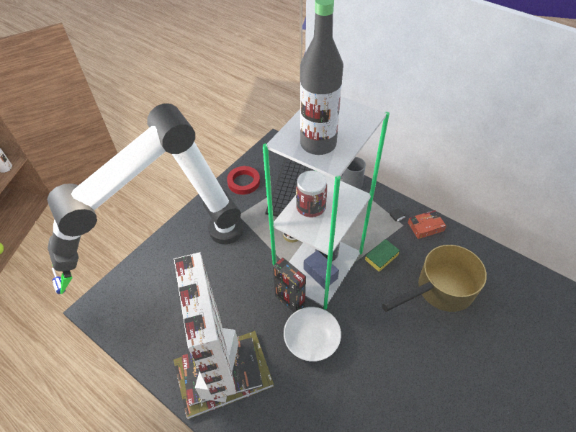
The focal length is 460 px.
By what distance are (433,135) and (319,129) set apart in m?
0.895

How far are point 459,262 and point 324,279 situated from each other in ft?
1.371

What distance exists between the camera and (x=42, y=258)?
7.372 ft

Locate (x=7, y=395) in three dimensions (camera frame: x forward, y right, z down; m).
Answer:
(1.851, -1.117, 0.715)

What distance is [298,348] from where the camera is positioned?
1.262 metres

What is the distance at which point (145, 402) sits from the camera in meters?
1.823

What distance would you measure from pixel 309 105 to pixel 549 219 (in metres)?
1.135

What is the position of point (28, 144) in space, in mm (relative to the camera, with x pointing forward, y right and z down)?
(2205, -1232, -340)

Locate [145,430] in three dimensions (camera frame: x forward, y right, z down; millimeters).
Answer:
(1762, -542, 812)

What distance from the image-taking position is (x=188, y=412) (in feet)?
3.791

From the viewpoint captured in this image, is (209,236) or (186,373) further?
(209,236)

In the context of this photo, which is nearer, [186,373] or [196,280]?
[196,280]

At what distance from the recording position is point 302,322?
4.291ft

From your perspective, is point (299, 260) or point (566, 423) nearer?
point (566, 423)

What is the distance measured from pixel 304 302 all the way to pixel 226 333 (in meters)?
0.258

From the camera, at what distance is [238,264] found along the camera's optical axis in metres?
1.441

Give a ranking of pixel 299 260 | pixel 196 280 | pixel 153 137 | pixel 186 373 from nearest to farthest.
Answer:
pixel 196 280
pixel 153 137
pixel 186 373
pixel 299 260

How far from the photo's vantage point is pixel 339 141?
3.174 feet

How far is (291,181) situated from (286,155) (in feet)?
2.223

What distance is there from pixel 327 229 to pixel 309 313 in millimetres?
283

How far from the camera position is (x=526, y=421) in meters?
1.146

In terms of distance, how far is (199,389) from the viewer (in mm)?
1101

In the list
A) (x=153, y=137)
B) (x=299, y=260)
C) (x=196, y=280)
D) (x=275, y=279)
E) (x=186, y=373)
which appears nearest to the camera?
(x=196, y=280)
